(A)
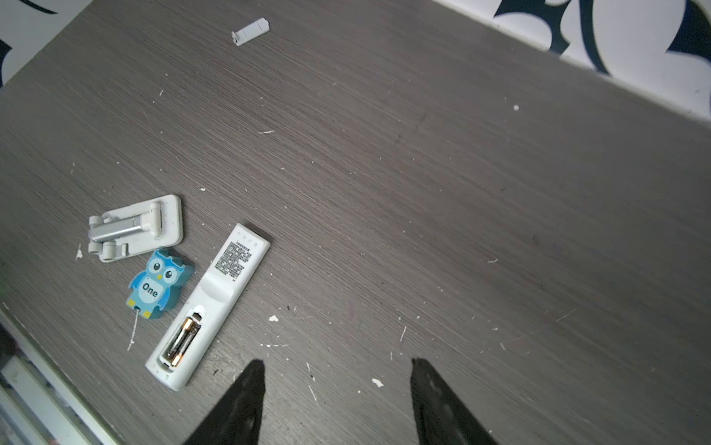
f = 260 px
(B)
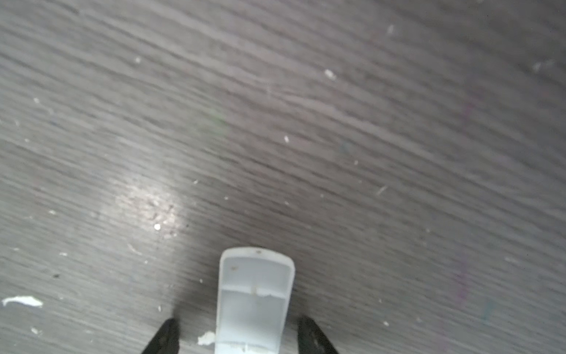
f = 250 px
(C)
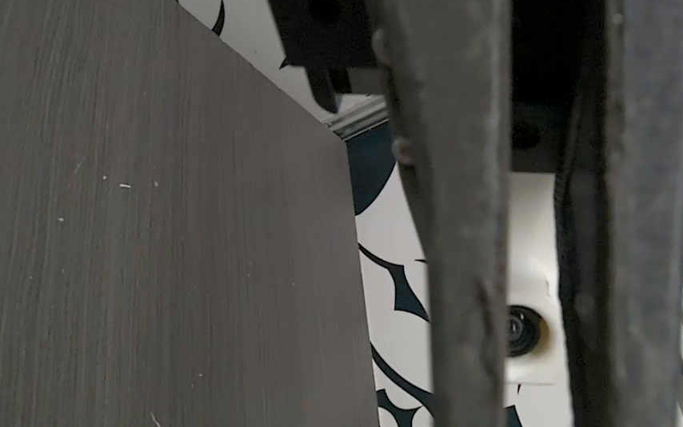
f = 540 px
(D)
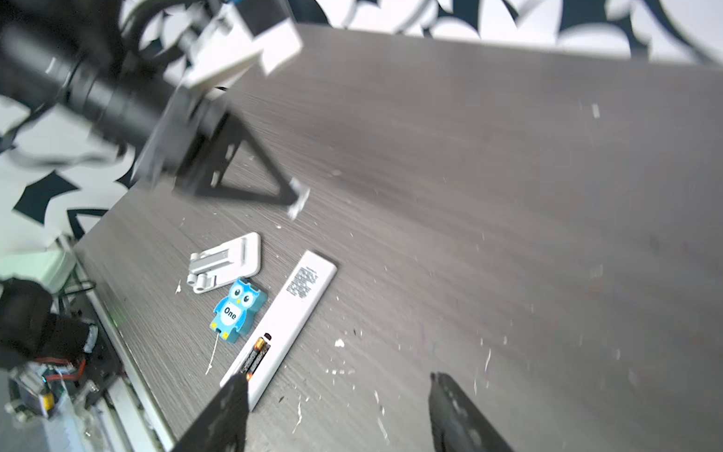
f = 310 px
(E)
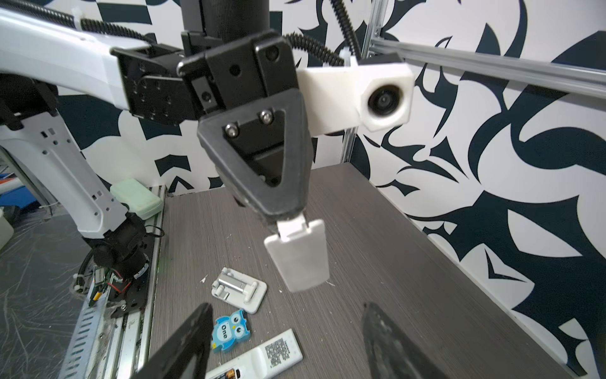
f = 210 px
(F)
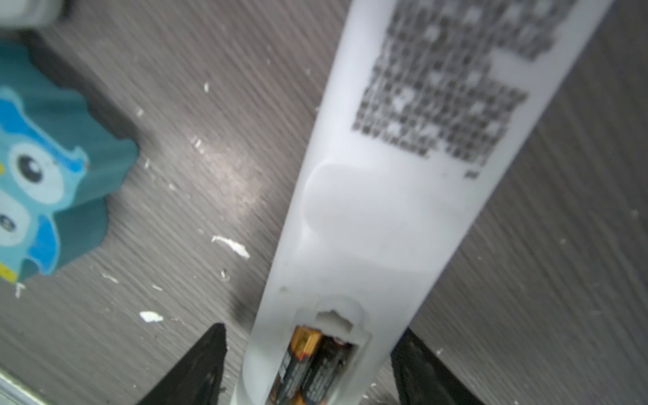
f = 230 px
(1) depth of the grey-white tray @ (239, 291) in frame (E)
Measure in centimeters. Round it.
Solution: roughly 45 centimeters
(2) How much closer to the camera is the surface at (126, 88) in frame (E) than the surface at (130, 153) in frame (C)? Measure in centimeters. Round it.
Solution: 34 centimeters
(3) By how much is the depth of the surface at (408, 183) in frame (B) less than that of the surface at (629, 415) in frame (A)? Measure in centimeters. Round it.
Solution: 20 centimeters
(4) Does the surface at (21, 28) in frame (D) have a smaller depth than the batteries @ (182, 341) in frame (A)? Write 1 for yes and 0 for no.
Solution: 1
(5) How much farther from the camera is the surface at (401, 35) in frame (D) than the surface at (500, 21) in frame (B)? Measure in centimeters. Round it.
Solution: 55 centimeters
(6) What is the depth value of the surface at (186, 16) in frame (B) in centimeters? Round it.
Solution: roughly 6 centimeters
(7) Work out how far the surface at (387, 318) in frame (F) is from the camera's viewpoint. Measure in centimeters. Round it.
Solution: roughly 7 centimeters
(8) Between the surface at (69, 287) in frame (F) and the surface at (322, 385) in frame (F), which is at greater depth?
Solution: the surface at (69, 287) in frame (F)
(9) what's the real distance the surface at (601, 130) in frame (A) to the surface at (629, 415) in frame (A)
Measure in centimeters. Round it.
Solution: roughly 32 centimeters
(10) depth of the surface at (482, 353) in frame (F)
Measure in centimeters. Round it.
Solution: roughly 10 centimeters
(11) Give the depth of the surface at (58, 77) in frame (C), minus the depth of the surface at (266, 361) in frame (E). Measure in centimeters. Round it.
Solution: 14 centimeters
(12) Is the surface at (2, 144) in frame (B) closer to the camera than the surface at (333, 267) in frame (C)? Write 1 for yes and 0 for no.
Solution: 1
